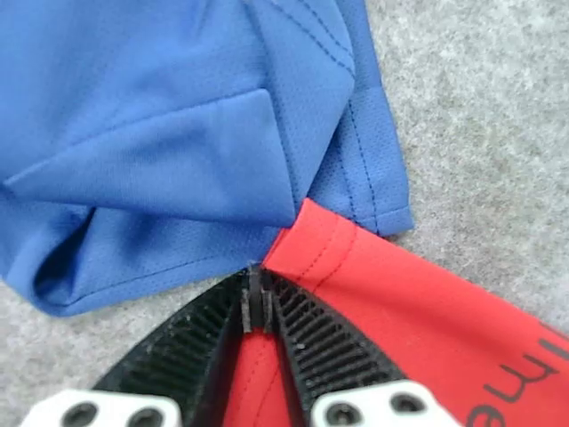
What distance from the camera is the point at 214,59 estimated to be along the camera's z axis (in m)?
0.10

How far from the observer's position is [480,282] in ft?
0.43

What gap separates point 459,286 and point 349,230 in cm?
3.3

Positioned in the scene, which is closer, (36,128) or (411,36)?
(36,128)

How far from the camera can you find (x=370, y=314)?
4.61 inches

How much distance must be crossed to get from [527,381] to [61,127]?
13.9cm

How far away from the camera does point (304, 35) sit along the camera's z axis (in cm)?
10.6

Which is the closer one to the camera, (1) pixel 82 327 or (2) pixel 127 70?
(2) pixel 127 70

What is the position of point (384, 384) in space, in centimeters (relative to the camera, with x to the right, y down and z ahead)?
(2.0, 3.3, 7.6)

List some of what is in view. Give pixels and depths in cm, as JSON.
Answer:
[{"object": "red hem", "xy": [320, 245], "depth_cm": 11.3}, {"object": "crumpled blue shirt", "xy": [178, 115], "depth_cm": 9.5}]

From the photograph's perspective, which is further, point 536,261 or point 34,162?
point 536,261

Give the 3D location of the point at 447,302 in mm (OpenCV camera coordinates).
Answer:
(47, 25, 112)

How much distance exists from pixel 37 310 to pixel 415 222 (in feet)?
0.39

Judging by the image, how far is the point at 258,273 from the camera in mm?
119

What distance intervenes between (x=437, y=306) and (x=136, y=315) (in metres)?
0.09

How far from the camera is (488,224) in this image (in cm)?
13.4

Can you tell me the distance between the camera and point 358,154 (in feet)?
0.42

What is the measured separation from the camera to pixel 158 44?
0.312 feet
